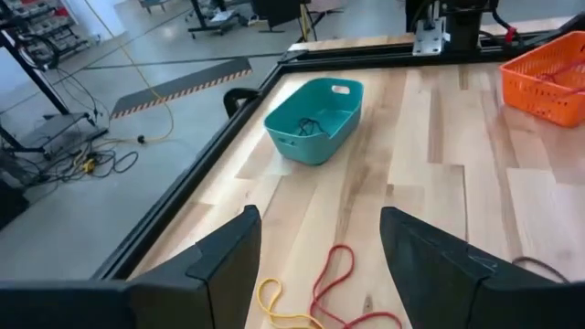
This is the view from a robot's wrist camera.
Question: Estimate the sideways and vertical offset of the orange basket located at (541, 92) from the gripper's line of sight. In inches, please.
Answer: 11.8 inches right / 0.7 inches up

Question: the depth at the orange basket located at (541, 92) in inches?
Answer: 14.6 inches

Question: Distance between end-effector fingertips and the teal basket located at (309, 124) in inches?
Answer: 15.6 inches

